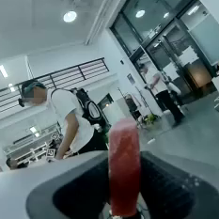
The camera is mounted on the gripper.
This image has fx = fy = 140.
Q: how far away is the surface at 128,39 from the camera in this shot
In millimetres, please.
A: Around 5429 millimetres
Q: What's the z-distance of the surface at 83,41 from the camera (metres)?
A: Around 6.901 metres
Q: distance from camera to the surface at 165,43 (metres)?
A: Around 4.096 metres
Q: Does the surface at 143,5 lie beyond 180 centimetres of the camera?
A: Yep
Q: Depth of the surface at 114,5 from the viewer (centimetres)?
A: Around 454.2 centimetres
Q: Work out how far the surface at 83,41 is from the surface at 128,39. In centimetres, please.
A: Around 274.2 centimetres
